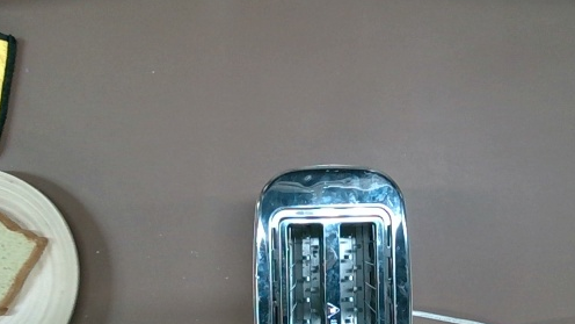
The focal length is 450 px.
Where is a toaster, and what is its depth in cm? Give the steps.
Position in the image: (333, 290)
Endpoints: (254, 293), (410, 293)
Size in pixels = 410 - 254 = 156 px
Real size ≈ 15.5 cm
Depth = focal length × real size / size in pixels = 450 × 15.5 / 156 = 44.7 cm
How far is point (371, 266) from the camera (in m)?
0.47
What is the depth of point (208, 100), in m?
0.63
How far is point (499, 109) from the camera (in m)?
0.63
